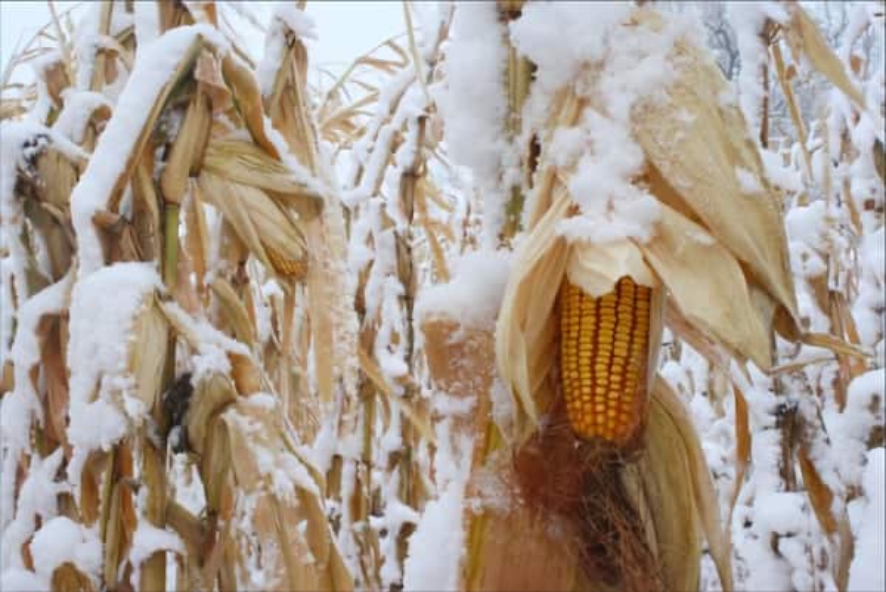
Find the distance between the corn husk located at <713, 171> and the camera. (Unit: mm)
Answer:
Approximately 701 mm.
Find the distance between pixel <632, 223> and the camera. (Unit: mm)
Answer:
Approximately 684 mm.
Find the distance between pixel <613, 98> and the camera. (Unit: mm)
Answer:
Approximately 703 mm.
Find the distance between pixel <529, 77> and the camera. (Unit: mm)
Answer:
Approximately 734 mm.
